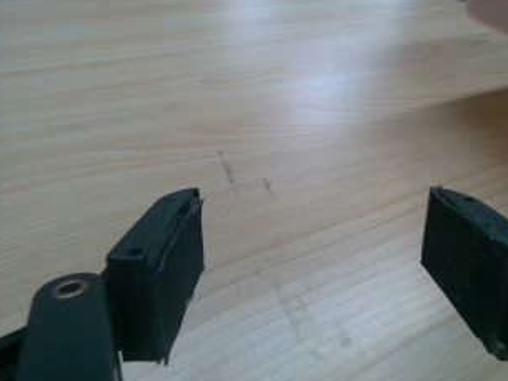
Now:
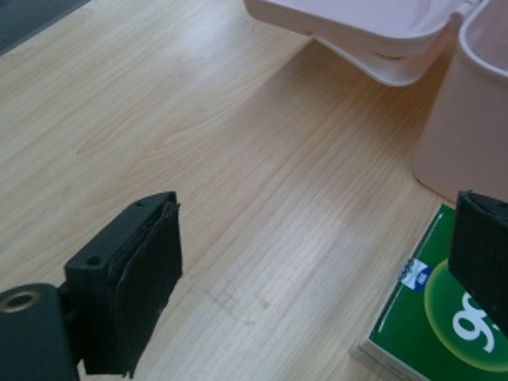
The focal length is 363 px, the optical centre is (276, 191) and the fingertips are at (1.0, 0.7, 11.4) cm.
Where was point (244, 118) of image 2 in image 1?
[389, 128]
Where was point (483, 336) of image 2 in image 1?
out of view
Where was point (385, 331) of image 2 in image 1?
out of view
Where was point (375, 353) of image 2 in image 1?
out of view
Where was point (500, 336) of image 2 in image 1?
out of view
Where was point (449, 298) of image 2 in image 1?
out of view
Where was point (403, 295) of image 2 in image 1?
out of view
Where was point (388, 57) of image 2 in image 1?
out of view
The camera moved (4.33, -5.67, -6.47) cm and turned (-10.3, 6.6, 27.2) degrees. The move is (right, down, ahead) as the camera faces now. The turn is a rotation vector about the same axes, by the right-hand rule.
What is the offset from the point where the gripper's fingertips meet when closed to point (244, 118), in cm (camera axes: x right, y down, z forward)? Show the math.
Same point in image 1: (389, 128)
Lens distortion: small
With the camera's turn undone = (389, 128) rotated by (10.3, -6.6, -27.2) degrees = (293, 25)
Shift in y = 25 - 118 = -93 px
Pixels from centre = 25 - 191 = -166 px
Depth = (focal length * move down - pixels from centre * move ahead) / shift = (363 * (-5.67) - (-166) * (-6.47)) / (-93) = (-2058.21 - 1074.02) / (-93) = -3132.23 / (-93) = 33.7 cm
Right of the camera = (x - centre x) * depth / focal length = (244 - 276) * 33.7 / 363 = -3.0 cm
Down from the camera = (y - centre y) * depth / focal length = (118 - 191) * 33.7 / 363 = -6.8 cm
Offset = (right, down, depth) - fingertips = (-3.0, -6.8, 33.7) - (1.0, 0.7, 11.4) = (-4.0, -7.5, 22.3) cm
Between the fingers? no
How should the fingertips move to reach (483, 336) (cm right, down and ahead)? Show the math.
Same point in image 1: out of view, so can't triangulate
Depth ≈ 16.5 cm
Right of the camera = (x - centre x) * depth / focal length = (483 - 276) * 16.5 / 363 = 9.4 cm
Down from the camera = (y - centre y) * depth / focal length = (336 - 191) * 16.5 / 363 = 6.6 cm
Offset = (right, down, depth) - fingertips = (9.4, 6.6, 16.5) - (1.0, 0.7, 11.4) = (8.4, 5.9, 5.1) cm
Between the fingers? no
